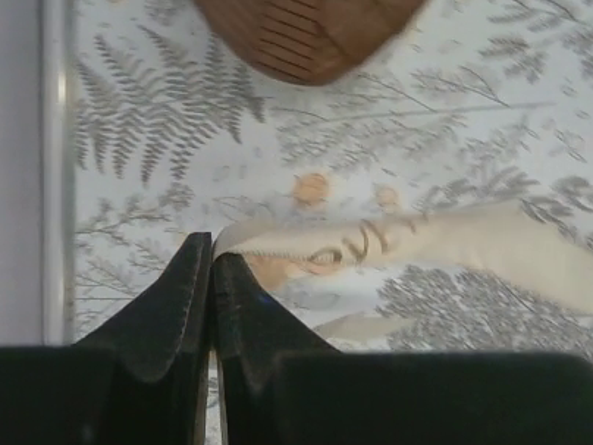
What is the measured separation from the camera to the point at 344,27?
22.5cm

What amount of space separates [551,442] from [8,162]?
385mm

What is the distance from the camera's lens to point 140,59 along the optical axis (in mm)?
348

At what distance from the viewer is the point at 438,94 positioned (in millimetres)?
342

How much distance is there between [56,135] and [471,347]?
29.0 centimetres

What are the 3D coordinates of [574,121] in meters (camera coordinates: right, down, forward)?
(0.154, -0.057, 0.340)

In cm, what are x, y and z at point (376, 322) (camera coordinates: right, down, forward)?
(4.7, 6.0, 36.3)

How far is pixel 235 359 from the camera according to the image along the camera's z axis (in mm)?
74

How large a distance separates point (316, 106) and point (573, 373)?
1.050ft

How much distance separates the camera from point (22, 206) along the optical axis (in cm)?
37.7

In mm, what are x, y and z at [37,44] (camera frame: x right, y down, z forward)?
(-180, -123, 372)

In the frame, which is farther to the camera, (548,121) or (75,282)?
(75,282)

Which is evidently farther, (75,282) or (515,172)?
(75,282)

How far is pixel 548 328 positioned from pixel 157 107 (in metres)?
0.266

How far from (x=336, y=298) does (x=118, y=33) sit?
215 mm

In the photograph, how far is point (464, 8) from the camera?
0.334 meters

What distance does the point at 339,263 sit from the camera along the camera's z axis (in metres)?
0.359

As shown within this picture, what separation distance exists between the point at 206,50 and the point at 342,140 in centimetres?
10.0

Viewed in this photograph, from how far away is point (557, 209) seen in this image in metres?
0.347

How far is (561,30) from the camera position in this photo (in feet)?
1.093

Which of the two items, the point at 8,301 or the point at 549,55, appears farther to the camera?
the point at 8,301
